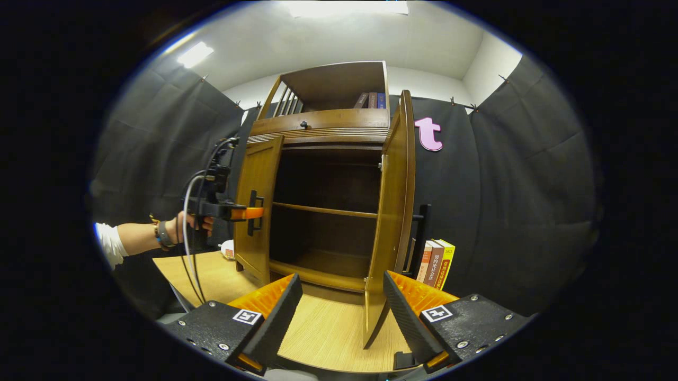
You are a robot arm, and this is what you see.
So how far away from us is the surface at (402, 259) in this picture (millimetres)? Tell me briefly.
The distance between the lens and the surface at (402, 259) is 175 millimetres.
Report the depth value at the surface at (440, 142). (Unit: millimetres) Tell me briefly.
From the viewpoint of this photo, the surface at (440, 142) is 871 millimetres away.
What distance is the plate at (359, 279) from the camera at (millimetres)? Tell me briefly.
The camera can't see the plate from here.
